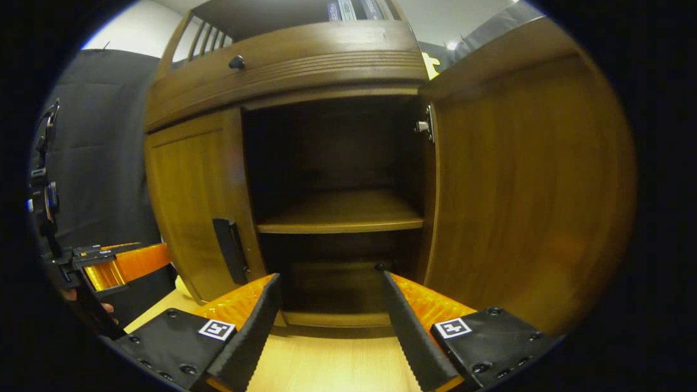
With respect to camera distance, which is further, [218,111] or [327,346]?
[327,346]

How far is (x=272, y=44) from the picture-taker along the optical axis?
21.6 centimetres

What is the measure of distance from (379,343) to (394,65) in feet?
2.084

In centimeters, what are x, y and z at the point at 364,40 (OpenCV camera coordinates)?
(2.9, -25.0, 21.1)

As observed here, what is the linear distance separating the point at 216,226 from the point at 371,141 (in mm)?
512

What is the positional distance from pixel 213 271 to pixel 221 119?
12.72 inches

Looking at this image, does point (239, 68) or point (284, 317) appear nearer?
point (239, 68)

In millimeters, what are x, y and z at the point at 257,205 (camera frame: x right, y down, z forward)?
(-142, 18, 299)

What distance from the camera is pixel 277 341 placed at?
1.218 ft

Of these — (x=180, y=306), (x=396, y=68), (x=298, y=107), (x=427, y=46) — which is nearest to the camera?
(x=396, y=68)

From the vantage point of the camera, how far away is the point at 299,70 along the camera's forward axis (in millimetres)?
224

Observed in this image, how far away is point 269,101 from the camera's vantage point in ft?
0.790

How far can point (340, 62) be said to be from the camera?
0.220 meters

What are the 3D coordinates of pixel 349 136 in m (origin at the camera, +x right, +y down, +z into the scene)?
(0.005, -0.207, 0.609)

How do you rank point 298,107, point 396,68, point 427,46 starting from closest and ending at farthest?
point 396,68
point 298,107
point 427,46

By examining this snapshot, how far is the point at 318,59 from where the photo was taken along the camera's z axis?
22.0 centimetres

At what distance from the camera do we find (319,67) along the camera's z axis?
0.730 feet

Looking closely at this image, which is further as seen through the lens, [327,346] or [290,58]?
[327,346]

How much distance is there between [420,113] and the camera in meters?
0.258

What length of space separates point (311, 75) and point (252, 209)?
23.4cm

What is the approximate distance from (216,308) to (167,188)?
342 mm

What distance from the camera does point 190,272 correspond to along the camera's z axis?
1.089 ft

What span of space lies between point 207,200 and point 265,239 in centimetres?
12.7
